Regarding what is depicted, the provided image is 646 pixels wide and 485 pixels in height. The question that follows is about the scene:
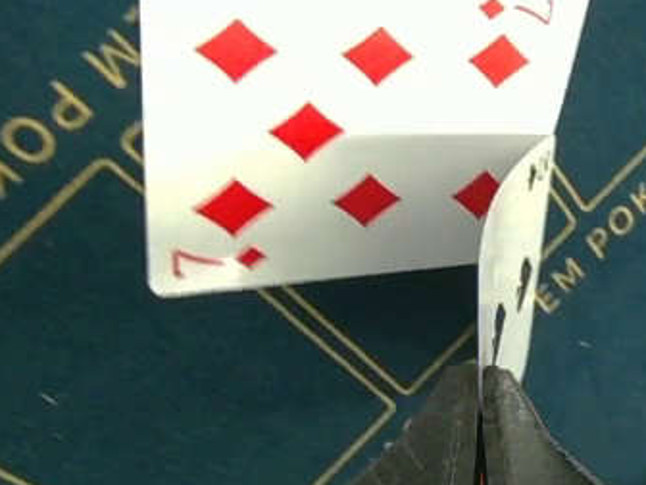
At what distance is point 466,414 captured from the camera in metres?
0.113

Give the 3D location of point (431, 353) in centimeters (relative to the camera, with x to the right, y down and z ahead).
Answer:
(2.6, 2.7, 20.0)

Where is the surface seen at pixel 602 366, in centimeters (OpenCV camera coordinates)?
(7.7, 3.4, 22.1)

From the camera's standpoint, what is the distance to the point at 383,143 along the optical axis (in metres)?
0.175

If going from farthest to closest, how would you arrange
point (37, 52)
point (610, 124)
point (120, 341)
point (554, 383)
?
point (554, 383) > point (610, 124) > point (120, 341) > point (37, 52)

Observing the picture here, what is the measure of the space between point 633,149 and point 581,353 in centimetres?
5.6

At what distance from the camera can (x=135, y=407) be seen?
0.178m

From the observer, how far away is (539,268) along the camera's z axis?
0.647 feet

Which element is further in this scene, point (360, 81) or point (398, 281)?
point (398, 281)

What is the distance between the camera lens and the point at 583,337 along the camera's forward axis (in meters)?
0.214

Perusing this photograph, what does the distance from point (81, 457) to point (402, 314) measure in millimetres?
73

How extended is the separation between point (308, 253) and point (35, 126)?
56 mm

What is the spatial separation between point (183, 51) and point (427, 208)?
6.1 centimetres

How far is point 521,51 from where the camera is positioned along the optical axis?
179 millimetres

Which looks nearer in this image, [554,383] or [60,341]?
[60,341]

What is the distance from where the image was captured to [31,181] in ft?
0.513

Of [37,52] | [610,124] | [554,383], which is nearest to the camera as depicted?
[37,52]

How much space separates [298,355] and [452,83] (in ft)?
0.221

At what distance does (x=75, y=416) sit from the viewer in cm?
17.5

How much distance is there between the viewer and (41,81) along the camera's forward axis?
0.496 ft

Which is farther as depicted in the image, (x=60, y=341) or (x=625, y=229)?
(x=625, y=229)

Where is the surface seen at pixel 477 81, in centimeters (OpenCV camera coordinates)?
(3.3, -3.4, 17.7)

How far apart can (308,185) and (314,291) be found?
24 millimetres
